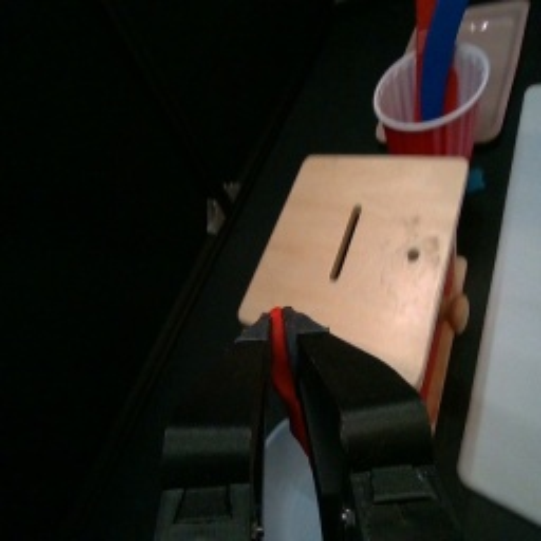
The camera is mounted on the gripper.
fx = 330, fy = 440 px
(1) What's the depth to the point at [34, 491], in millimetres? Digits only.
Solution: 396
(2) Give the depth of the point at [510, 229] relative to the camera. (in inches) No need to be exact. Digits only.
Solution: 12
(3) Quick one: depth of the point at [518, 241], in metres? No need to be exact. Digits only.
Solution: 0.30
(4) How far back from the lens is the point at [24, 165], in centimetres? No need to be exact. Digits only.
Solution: 34
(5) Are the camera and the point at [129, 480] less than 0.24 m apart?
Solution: no
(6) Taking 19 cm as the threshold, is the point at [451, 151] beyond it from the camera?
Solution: yes
